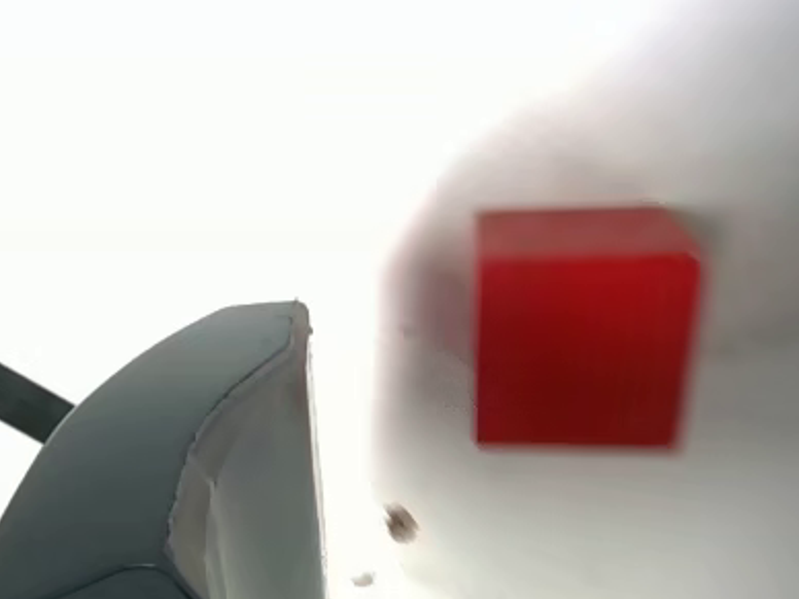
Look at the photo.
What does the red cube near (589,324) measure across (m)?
0.040 m

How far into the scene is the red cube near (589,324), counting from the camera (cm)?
14.8 cm

